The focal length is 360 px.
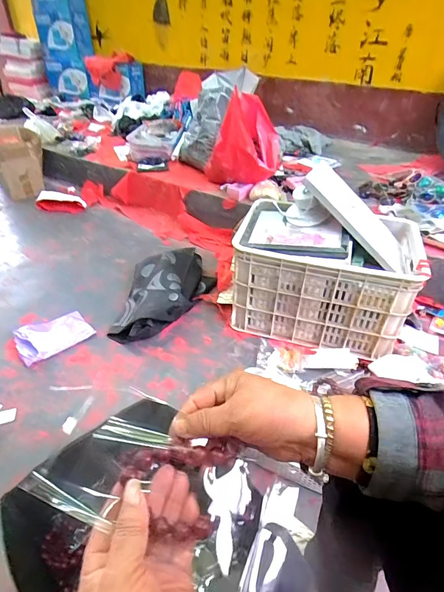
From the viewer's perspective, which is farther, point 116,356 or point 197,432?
point 116,356

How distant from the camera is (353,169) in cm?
184.5

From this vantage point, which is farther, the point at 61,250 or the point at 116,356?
the point at 61,250

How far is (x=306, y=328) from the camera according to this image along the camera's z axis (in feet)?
3.566

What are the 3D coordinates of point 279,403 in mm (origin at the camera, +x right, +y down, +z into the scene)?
(45, 85, 286)

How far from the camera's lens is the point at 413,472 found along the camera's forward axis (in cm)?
26.7

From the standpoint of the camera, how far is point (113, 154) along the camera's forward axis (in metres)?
2.109

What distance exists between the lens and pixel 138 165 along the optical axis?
1909mm

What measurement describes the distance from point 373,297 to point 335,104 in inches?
74.43

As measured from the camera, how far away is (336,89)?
7.579 ft

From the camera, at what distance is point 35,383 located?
3.207ft

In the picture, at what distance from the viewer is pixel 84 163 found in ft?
6.732

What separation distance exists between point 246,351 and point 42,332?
627 millimetres

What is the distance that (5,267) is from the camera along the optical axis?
1.485m

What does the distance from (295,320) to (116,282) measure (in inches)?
27.92

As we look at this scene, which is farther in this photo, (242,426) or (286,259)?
(286,259)

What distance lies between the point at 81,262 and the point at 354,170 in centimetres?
138.9

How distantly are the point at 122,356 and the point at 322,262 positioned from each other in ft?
2.013

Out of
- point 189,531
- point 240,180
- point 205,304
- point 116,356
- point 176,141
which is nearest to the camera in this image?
point 189,531

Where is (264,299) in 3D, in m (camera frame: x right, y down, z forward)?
(0.124, 0.009, 1.066)

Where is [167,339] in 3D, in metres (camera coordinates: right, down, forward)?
(-0.170, 0.136, 1.138)

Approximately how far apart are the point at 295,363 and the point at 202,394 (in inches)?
30.17

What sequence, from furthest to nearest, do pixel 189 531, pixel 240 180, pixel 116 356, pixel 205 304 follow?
pixel 240 180 > pixel 205 304 > pixel 116 356 > pixel 189 531
